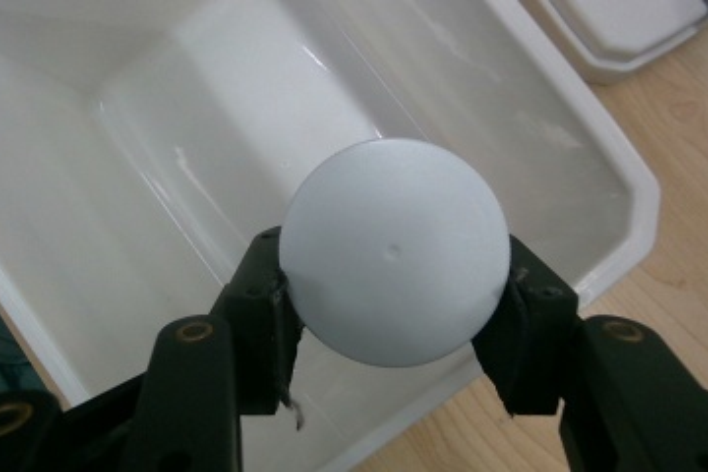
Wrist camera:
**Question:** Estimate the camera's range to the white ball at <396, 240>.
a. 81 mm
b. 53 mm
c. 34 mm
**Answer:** a

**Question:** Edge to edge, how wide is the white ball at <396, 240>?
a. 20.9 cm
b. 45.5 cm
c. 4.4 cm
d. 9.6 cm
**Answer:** c

